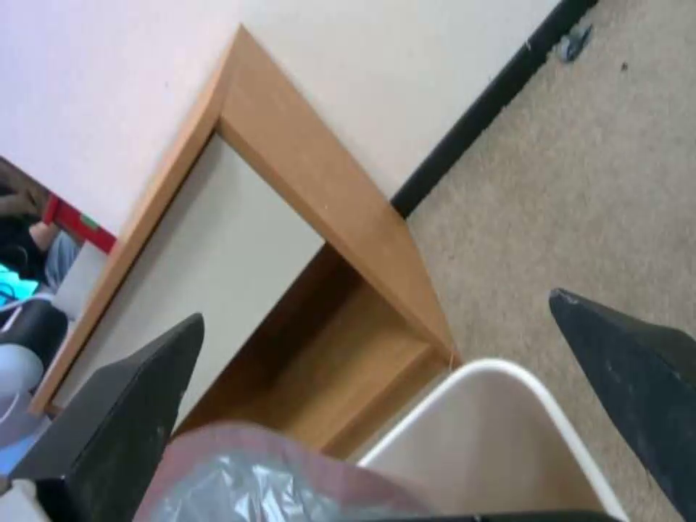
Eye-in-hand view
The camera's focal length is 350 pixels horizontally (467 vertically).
The depth of the point at 359,70 is 69 cm.
The depth of the point at 518,237 is 60 cm.
The depth of the point at 133,294 is 41 cm.
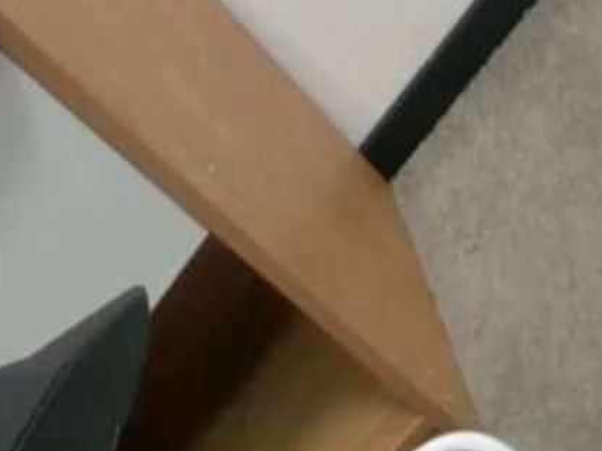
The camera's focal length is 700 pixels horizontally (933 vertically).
The depth of the point at 349,273 is 57 cm.
The depth of the point at 282,105 is 69 cm.
The depth of the point at 438,154 is 80 cm.
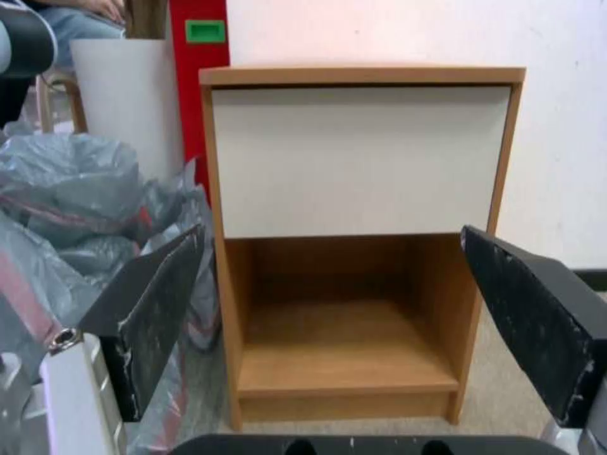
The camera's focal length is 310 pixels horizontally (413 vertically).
The depth of the point at 252,299 is 69 cm.
The depth of the point at 312,62 is 68 cm.
The depth of the point at 494,154 is 39 cm.
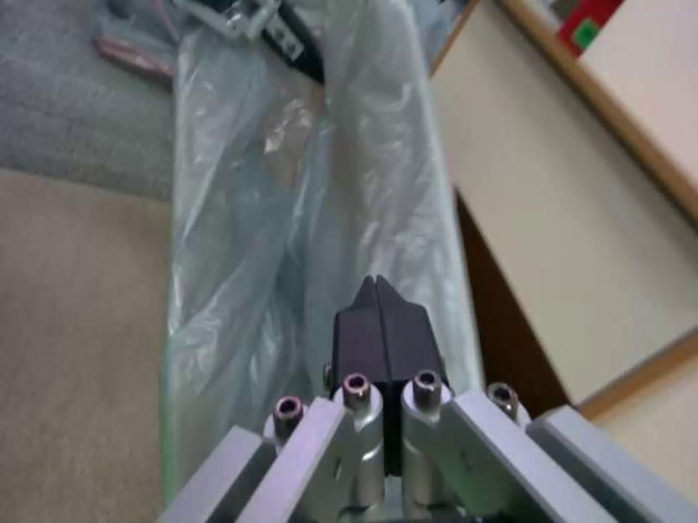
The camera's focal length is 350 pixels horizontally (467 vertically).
The depth of the point at 641,46 is 62 cm.
The depth of the point at 600,95 is 34 cm.
The depth of the point at 37,264 is 41 cm.
